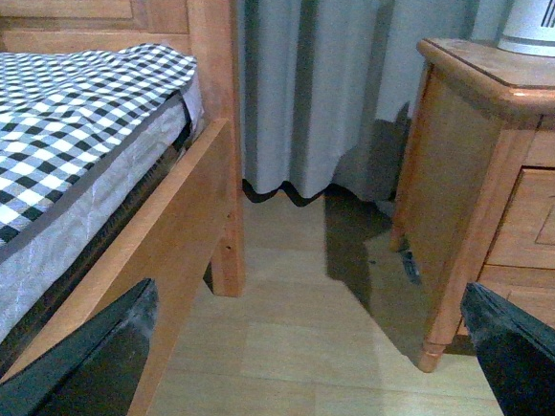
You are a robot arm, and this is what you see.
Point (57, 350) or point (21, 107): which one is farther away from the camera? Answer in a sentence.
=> Point (21, 107) is further away.
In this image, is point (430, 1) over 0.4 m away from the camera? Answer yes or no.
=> Yes.
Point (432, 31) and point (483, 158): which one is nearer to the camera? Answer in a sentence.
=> That's point (483, 158).
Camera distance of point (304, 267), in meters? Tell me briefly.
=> Maybe 0.881 m.
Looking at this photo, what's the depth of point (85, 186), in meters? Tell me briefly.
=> 0.273 m from the camera.
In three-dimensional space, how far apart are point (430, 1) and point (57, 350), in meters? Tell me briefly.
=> Straight line: 0.961 m.
